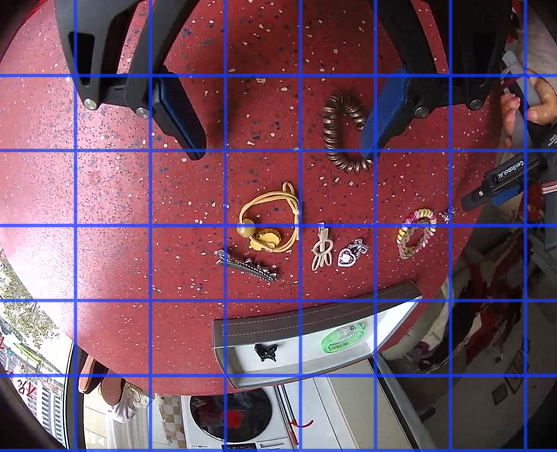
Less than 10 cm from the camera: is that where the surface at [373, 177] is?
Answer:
No
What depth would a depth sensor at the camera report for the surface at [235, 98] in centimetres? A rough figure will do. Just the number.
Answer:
11
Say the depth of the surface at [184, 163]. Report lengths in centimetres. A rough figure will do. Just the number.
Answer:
13
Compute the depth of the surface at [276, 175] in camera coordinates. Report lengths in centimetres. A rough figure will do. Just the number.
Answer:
15
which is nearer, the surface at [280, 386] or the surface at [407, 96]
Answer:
surface at [407, 96]
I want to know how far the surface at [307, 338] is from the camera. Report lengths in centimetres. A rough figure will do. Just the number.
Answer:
28
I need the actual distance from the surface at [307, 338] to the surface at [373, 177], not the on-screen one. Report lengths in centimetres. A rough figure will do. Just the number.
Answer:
25
